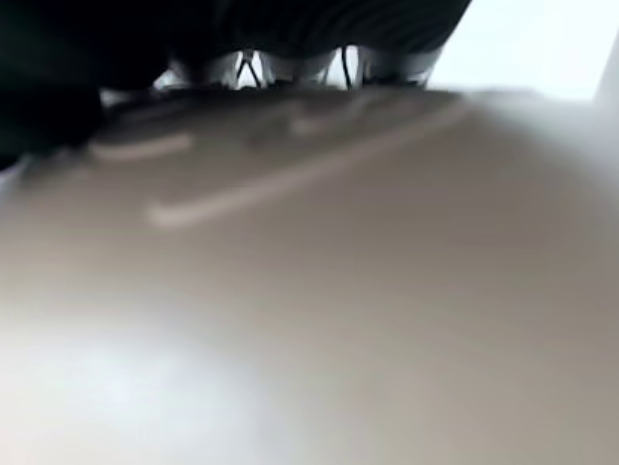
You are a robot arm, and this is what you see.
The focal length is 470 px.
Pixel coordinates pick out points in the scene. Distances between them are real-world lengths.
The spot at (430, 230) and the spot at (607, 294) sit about 3 cm from each other.
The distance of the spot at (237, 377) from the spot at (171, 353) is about 1 cm.
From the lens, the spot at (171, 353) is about 7 cm away.
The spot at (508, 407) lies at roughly 8 cm from the camera.
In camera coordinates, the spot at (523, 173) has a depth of 10 cm.
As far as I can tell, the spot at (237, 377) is 7 cm from the camera.
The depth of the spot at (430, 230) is 9 cm.
